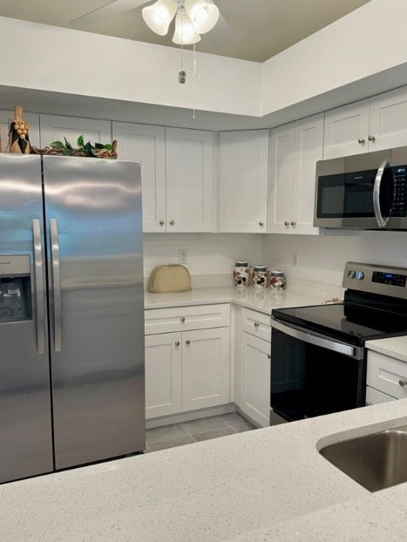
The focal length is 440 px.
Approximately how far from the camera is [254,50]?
2.85 m

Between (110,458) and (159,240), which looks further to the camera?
(159,240)

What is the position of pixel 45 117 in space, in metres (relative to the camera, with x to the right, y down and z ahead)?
(-1.00, -0.98, 2.87)

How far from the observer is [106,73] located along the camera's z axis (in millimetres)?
2537

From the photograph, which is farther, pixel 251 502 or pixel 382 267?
pixel 382 267

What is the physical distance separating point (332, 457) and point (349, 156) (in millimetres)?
1829

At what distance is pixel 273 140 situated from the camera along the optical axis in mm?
3300

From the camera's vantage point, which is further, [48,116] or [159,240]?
[159,240]

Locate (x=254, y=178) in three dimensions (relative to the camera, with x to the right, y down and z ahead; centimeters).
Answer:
(39, -71, 338)

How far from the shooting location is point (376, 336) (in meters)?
2.02

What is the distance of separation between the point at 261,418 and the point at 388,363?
1288 millimetres

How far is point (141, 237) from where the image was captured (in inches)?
101

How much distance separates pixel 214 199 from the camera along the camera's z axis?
11.4 feet

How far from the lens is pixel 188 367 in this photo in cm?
311

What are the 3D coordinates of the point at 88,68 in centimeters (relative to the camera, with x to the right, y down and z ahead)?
(-64, -113, 250)

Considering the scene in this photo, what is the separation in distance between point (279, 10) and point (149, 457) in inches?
88.3

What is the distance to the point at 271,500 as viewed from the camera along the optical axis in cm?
83

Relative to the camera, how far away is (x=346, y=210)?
2489mm

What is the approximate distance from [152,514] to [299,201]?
2.51 m

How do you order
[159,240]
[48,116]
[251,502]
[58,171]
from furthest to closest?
[159,240]
[48,116]
[58,171]
[251,502]

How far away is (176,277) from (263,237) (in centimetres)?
96

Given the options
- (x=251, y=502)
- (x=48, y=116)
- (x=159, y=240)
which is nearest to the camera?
(x=251, y=502)

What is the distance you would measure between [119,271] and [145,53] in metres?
1.29
